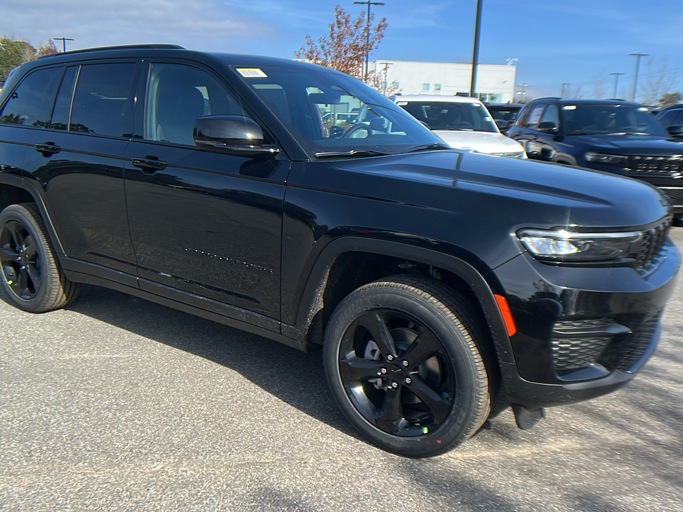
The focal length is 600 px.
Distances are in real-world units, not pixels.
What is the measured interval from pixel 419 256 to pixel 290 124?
3.62 ft

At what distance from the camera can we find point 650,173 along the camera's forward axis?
26.0 feet

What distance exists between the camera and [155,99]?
3.67m

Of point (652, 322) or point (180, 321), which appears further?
point (180, 321)

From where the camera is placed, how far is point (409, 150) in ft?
11.7

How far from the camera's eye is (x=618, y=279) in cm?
250

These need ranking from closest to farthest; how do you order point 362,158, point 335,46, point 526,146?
1. point 362,158
2. point 526,146
3. point 335,46

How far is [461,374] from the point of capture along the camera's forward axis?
2.59 m

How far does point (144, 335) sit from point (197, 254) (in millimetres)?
1218

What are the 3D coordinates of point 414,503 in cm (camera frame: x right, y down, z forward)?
(30, 102, 250)

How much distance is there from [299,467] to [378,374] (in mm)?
557

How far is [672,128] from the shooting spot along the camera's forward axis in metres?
9.18

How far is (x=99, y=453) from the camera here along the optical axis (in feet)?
9.21

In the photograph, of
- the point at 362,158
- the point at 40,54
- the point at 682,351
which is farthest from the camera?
the point at 40,54

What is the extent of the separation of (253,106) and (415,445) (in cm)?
193

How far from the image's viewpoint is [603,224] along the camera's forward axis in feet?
8.17

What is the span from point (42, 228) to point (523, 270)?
3.52m

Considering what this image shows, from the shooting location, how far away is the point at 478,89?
74.6m

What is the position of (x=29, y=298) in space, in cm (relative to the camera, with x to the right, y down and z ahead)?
(-241, 33, 461)

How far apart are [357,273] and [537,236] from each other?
0.95m

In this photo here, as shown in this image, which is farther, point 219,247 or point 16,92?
point 16,92

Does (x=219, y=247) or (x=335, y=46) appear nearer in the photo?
(x=219, y=247)

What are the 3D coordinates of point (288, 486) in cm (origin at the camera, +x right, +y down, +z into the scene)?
(-23, 99, 259)
